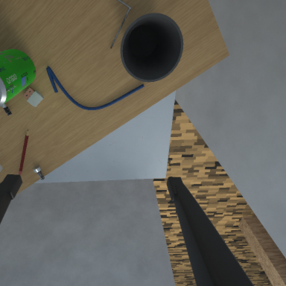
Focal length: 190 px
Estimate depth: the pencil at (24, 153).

roughly 0.424 metres

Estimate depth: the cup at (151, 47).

roughly 0.339 metres

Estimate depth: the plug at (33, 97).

roughly 0.353 metres

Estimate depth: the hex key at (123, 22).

roughly 0.312 metres

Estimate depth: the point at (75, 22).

roughly 0.304 metres

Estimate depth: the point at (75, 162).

roughly 0.466 metres

